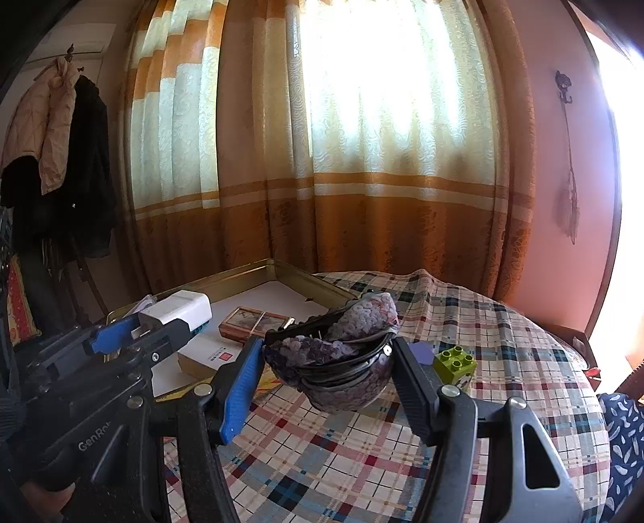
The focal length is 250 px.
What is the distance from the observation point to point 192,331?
0.16 meters

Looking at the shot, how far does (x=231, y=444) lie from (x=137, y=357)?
0.405ft

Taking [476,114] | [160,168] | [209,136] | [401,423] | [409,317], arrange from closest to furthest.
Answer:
[401,423], [409,317], [476,114], [209,136], [160,168]

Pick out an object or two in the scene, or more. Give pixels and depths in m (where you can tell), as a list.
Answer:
- dark purple hair clip [338,358]: 0.101 m
- small framed box [255,324]: 0.244 m
- patterned cushion [624,442]
- green brick [455,364]: 0.188 m
- round table [503,322]: 0.274 m

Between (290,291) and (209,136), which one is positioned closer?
(290,291)

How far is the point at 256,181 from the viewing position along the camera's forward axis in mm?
727

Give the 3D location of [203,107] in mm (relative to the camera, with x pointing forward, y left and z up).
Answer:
(714, 477, 668)

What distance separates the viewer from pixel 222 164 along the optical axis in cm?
66.8

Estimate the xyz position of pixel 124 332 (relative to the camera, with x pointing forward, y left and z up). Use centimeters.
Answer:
(13.0, 14.3, -3.9)

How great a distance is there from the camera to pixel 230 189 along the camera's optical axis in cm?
69.7

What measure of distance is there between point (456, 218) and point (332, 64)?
22.84 inches

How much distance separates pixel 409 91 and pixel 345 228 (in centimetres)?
45.1

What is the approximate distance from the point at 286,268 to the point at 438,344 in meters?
0.25

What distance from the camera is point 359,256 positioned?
730 millimetres

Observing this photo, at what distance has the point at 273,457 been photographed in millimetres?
154

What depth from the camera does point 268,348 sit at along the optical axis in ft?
0.36

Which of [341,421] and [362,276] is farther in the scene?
[362,276]

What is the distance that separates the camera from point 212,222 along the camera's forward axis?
87.7cm
